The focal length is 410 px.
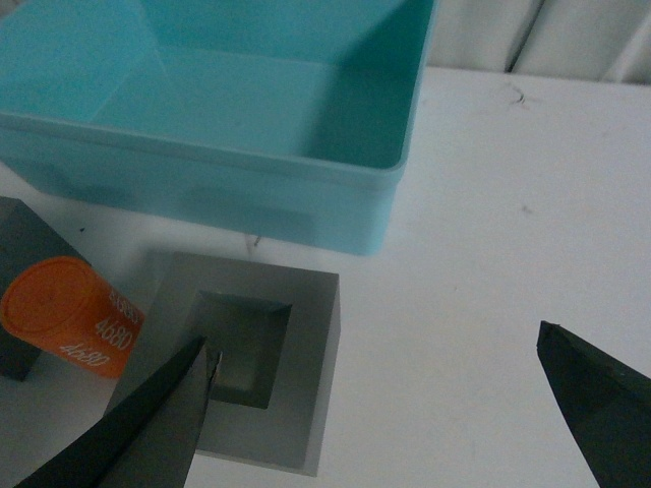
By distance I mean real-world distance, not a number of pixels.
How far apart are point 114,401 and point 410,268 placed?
8.04 inches

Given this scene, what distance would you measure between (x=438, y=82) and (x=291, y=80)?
150 millimetres

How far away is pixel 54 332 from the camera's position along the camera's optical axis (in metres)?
0.192

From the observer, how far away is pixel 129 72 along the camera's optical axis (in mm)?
426

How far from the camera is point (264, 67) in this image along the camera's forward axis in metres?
0.426

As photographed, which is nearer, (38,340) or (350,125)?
(38,340)

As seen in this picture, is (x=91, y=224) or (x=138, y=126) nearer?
(x=91, y=224)

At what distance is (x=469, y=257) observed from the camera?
0.303 meters

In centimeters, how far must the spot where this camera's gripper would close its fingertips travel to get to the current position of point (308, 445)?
8.8

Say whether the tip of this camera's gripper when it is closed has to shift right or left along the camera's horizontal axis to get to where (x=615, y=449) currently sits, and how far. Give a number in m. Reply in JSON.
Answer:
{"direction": "right", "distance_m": 0.048}

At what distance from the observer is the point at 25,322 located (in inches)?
7.65

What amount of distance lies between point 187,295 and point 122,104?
0.969 ft

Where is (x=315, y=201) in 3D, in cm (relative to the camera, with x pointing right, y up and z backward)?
(-0.6, 2.9, -24.8)

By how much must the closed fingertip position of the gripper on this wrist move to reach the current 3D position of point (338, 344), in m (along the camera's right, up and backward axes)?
(0.000, -0.041, -0.170)

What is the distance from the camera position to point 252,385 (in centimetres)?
18.8

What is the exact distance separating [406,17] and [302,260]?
0.792ft

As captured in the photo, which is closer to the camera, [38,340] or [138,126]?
[38,340]

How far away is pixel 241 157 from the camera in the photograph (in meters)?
0.224

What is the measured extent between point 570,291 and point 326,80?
0.960 feet

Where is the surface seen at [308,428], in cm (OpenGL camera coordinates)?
(-0.7, -7.5, -16.7)

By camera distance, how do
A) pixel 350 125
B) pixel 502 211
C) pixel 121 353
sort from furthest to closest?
pixel 350 125, pixel 502 211, pixel 121 353

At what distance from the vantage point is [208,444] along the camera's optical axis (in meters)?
0.166

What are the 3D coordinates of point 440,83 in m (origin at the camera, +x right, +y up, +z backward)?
(0.116, 0.168, -0.409)

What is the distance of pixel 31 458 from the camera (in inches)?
9.36

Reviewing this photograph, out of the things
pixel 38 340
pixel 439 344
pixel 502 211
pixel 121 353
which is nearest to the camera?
pixel 38 340

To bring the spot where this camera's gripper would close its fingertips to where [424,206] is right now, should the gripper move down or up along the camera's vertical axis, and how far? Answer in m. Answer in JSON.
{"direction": "up", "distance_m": 0.056}

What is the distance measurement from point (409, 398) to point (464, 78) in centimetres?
32.4
